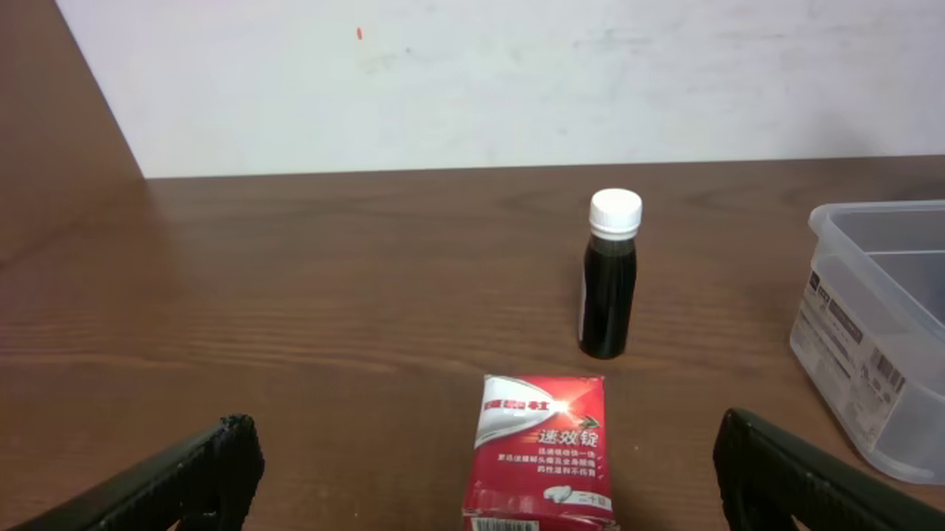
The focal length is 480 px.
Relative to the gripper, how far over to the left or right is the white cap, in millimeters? right 81 millimetres
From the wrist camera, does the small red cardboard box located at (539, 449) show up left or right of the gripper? right
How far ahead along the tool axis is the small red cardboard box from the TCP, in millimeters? 82 millimetres
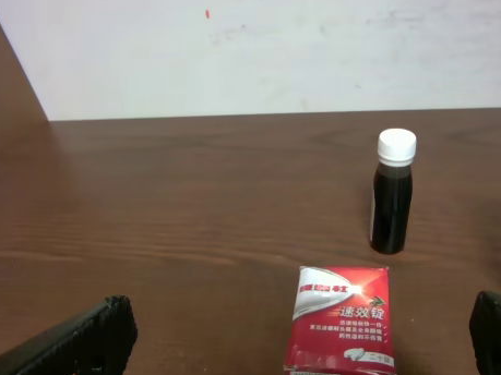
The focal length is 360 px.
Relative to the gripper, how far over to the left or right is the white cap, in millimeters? right 82 millimetres
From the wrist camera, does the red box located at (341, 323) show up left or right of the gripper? right
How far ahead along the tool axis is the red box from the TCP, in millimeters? 99 millimetres
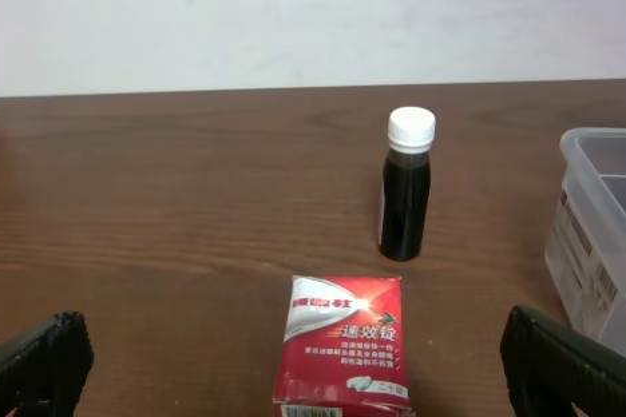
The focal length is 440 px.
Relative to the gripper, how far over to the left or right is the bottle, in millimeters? right 84 millimetres
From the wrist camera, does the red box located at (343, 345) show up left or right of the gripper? right
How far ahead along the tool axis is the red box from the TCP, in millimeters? 80 millimetres
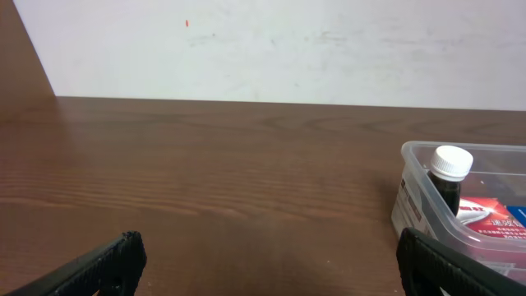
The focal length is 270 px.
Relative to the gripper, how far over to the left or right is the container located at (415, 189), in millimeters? right 146 millimetres
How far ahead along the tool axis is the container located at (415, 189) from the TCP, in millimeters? 143 millimetres
